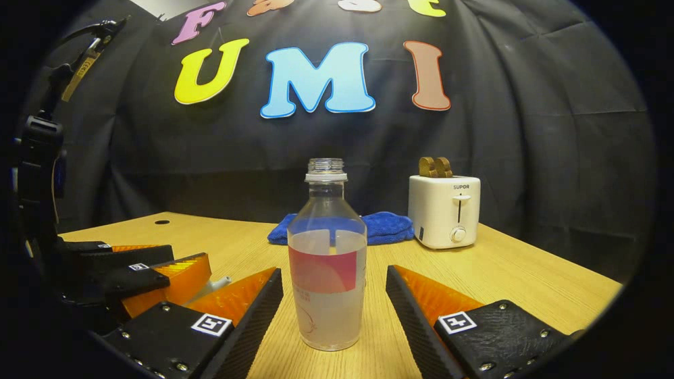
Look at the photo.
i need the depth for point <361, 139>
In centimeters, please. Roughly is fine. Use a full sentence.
Seen from the camera, point <361, 139> lies at a depth of 62 cm.
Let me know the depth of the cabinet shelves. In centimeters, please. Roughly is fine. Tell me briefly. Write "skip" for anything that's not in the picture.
skip
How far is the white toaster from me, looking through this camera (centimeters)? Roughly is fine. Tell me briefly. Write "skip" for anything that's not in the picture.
The depth at the white toaster is 37 cm.
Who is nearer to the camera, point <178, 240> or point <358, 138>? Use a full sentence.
Checking point <178, 240> against point <358, 138>, the one with less depth is point <178, 240>.
